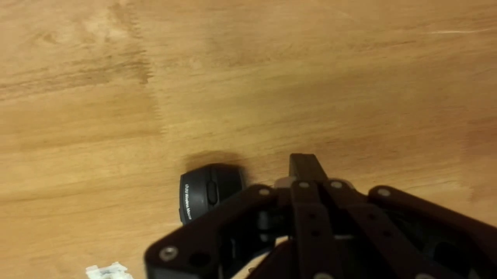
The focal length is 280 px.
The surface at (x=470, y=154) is 0.0 inches above the work surface.
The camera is 9.2 inches above the work surface.
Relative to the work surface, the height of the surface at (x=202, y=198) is 1.2 inches.
